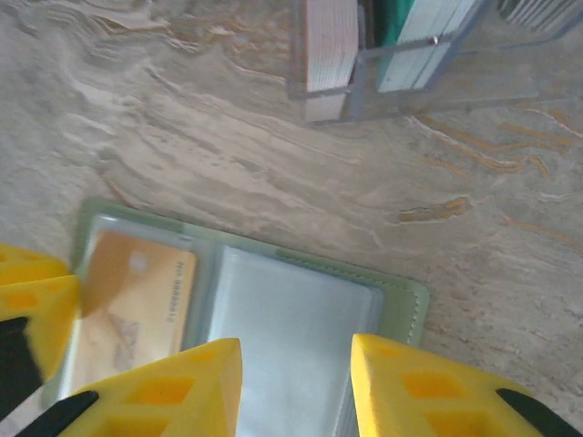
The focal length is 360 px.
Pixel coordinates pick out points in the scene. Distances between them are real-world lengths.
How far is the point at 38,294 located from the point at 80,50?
0.118 meters

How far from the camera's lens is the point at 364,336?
88 mm

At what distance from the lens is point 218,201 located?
151 millimetres

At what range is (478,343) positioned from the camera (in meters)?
0.122

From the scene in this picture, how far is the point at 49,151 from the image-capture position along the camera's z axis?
0.179m

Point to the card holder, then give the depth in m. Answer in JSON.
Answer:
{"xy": [400, 300], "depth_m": 0.127}

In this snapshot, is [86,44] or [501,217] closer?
[501,217]

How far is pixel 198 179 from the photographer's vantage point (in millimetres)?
154

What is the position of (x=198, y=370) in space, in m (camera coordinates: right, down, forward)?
(-0.019, 0.031, 0.072)

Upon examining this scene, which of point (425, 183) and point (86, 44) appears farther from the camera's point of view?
point (86, 44)

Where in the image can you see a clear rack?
(365,68)

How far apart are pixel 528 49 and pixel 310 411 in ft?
0.493

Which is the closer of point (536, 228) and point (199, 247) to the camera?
point (536, 228)

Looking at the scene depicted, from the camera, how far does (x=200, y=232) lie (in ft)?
0.504

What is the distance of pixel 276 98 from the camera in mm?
144

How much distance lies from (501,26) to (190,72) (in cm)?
12.1

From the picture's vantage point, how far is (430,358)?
0.247 feet

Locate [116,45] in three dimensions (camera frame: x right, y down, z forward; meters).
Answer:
(-0.084, -0.082, 0.167)

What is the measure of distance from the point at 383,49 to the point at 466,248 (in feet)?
0.249
